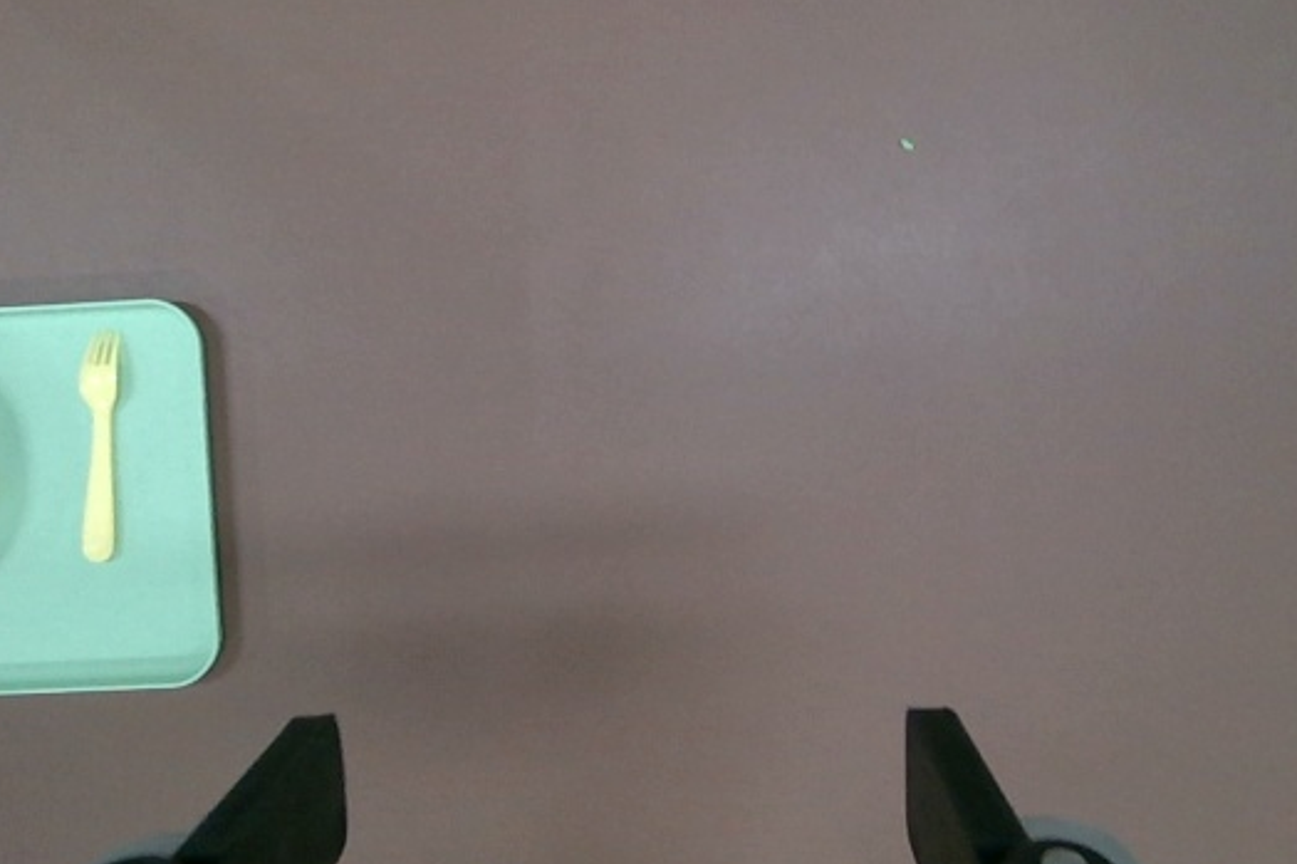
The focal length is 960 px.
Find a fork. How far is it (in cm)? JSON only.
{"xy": [97, 375], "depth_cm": 64.9}
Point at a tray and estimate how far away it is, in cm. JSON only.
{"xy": [25, 617], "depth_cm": 66.0}
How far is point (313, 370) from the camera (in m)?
0.648
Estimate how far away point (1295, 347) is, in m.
0.623
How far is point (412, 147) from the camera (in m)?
0.640
